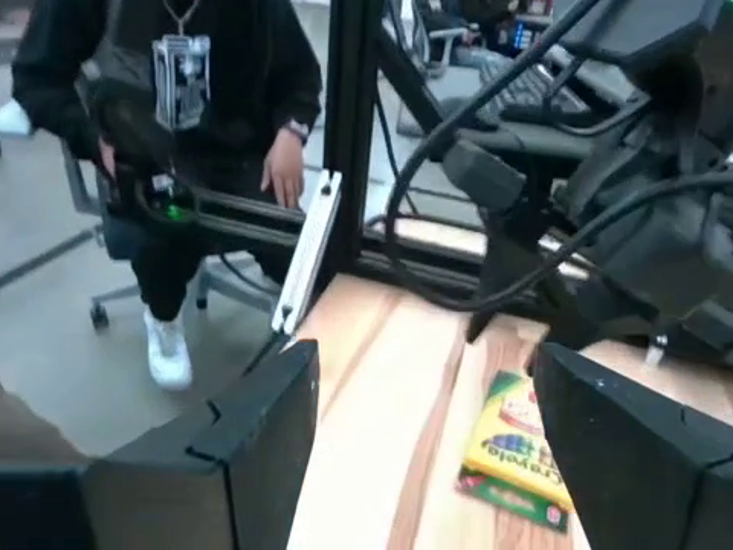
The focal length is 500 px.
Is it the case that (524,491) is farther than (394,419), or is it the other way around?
(394,419)

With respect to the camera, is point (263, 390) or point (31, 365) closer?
point (263, 390)

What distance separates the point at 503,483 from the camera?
12.50 inches

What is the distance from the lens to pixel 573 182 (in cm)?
25.6

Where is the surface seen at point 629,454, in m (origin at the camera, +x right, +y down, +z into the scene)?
(0.038, 0.026, 0.070)

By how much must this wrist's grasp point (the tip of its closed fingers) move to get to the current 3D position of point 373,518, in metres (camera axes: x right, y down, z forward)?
(-0.010, 0.126, 0.184)

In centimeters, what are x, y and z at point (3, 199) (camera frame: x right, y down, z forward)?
(-170.6, -35.6, 236.6)

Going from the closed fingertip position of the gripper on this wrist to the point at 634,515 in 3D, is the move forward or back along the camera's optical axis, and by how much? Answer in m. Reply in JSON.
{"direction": "back", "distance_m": 0.039}

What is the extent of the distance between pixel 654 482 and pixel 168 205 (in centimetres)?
57.9

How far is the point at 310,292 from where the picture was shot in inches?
17.75

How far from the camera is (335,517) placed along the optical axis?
0.292m

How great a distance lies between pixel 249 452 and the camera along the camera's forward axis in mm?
66

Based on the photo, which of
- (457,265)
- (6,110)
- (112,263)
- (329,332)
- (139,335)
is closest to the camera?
(329,332)

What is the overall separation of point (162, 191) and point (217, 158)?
0.875m

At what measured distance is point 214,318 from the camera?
5.630 feet

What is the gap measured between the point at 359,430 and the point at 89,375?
140.8cm

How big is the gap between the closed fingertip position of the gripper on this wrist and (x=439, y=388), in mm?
292

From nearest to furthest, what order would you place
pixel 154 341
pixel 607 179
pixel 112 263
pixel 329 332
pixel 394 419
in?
pixel 607 179 < pixel 394 419 < pixel 329 332 < pixel 154 341 < pixel 112 263

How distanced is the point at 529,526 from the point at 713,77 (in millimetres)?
258

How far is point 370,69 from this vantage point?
1.329 feet

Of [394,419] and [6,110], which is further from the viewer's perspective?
[6,110]

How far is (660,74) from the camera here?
20.2 centimetres

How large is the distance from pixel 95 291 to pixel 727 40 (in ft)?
6.540

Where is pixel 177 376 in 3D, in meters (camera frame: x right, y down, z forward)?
(-0.536, 0.289, 1.421)

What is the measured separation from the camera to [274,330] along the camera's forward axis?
1.421 feet

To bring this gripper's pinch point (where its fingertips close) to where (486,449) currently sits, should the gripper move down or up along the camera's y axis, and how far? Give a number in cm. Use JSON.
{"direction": "down", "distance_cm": 9.9}

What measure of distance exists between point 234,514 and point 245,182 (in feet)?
4.627
